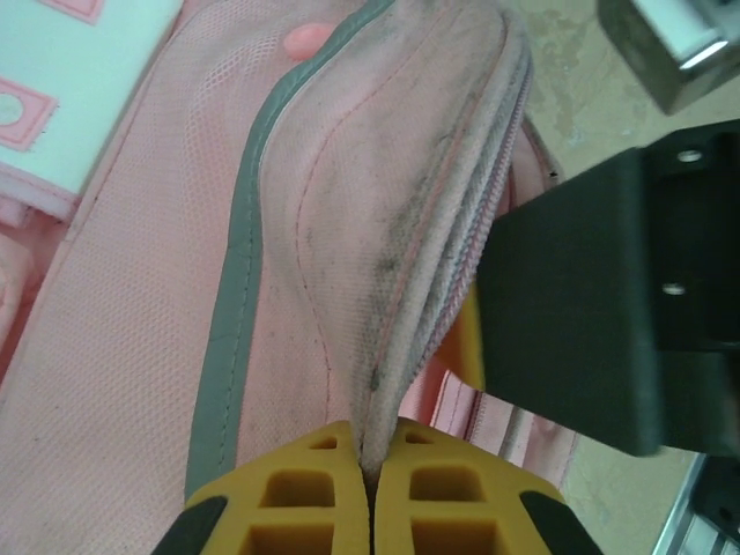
Prompt: If you stretched a string from point x=220, y=179 straight to point x=533, y=488, how long would it be? Answer in a sentence.
Response: Measured in 3D, the distance from point x=220, y=179 to point x=533, y=488 is 16.3 centimetres.

Prompt: How far off is point x=121, y=131 from whoever took this picture? Tell me briefly.
Response: Point x=121, y=131 appears at a camera distance of 19.9 centimetres.

Prompt: For the log: distance between point x=215, y=138 and point x=628, y=318? Answer in a sentence.
Response: The real-world distance between point x=215, y=138 and point x=628, y=318 is approximately 16.7 centimetres.

Prompt: Does point x=220, y=179 appear closer to the camera than point x=628, y=318 in this picture?
Response: no

Prompt: Tell me how far into the scene point x=354, y=340 sits, measured from the camera. Tell me briefly.
Response: By my estimate, point x=354, y=340 is 8.6 centimetres from the camera.

